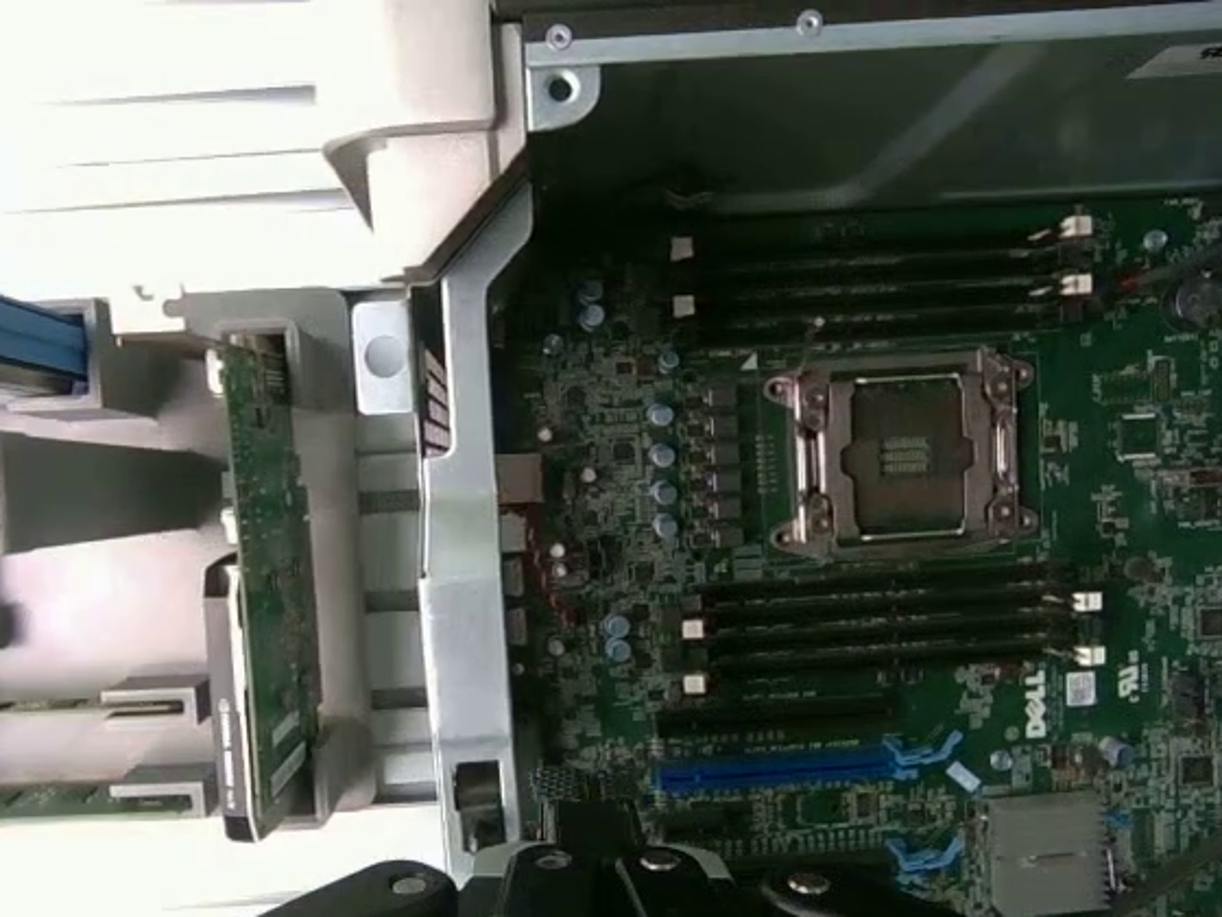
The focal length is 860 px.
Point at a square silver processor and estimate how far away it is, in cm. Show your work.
Pixel: (906, 470)
Edge pixels: (796, 458), (1016, 448)
Apparent size = sqrt((1016 - 796)^2 + (458 - 448)^2) = 220 px
Actual size ≈ 8.4 cm
Depth = focal length * actual size / apparent size = 860 * 8.4 / 220 = 32.8 cm
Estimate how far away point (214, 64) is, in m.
0.329
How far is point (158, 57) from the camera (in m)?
0.328
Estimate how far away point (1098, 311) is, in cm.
30.5
